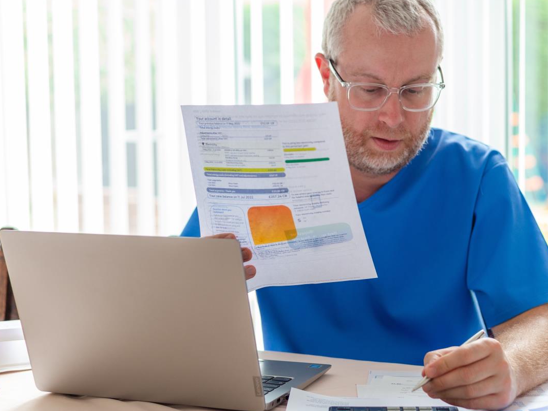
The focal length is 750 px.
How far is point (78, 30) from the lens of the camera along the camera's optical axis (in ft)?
9.15

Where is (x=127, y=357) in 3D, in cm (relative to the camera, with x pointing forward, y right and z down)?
(100, -19, 20)

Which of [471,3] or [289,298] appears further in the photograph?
[471,3]

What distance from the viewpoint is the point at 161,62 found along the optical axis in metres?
2.67

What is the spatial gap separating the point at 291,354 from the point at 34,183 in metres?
1.95

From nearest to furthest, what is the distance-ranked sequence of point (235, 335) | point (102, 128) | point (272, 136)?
point (235, 335) < point (272, 136) < point (102, 128)

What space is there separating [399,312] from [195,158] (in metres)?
0.54

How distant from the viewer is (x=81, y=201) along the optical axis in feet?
9.49

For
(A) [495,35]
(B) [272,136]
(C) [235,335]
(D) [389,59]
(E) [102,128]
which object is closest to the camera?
(C) [235,335]

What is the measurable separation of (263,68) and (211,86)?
196 mm

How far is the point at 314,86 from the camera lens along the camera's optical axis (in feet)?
8.17

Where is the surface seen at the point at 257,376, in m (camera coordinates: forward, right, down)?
(0.94, -0.02, 0.21)

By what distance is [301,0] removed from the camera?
2487 millimetres

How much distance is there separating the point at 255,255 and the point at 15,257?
36 cm

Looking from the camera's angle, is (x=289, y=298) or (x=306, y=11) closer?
(x=289, y=298)

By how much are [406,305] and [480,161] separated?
32cm

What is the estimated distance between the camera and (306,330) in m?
1.48

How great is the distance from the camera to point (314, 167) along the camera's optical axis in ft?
3.65

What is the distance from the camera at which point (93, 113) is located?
9.19 ft

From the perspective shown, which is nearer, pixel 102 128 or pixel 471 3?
pixel 471 3

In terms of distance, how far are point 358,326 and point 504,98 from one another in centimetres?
105

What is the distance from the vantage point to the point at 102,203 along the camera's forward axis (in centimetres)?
286

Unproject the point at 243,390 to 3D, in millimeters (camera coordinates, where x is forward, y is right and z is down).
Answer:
(948, -38, 231)
